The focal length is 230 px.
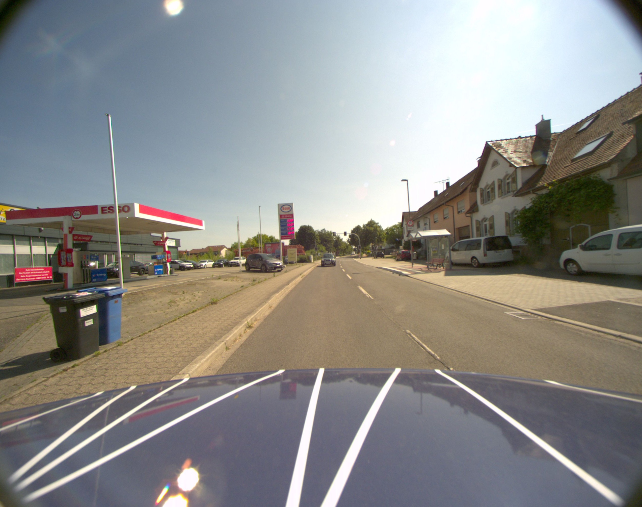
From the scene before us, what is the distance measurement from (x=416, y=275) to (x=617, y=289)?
24.3ft

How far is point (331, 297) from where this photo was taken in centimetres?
844

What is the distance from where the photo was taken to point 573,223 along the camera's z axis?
10681 mm

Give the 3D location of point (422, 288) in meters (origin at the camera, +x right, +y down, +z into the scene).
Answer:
(4.30, 1.40, 9.66)

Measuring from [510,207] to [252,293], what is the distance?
728 inches

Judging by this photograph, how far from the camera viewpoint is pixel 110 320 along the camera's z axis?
386cm

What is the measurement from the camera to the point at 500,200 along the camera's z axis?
1721 centimetres

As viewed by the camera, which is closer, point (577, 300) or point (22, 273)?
point (577, 300)

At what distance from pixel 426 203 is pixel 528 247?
33.0m

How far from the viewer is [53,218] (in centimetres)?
1324

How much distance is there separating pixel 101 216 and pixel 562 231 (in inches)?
1032

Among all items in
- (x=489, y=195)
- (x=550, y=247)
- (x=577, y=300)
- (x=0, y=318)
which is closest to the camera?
(x=577, y=300)

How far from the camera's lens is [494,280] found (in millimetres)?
9979

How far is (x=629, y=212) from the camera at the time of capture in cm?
915

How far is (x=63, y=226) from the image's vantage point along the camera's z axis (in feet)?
52.8

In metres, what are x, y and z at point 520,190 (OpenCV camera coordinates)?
(13.04, -4.33, 14.81)

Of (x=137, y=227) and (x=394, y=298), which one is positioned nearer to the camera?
(x=394, y=298)

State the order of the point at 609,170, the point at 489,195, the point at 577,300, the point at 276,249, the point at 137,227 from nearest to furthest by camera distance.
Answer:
1. the point at 577,300
2. the point at 609,170
3. the point at 137,227
4. the point at 489,195
5. the point at 276,249

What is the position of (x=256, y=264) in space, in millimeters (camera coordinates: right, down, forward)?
(-5604, 705, 19269)

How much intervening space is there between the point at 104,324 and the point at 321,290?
7157 mm

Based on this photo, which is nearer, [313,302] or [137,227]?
[313,302]

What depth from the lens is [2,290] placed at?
51.3ft

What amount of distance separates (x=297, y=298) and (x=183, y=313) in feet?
12.3
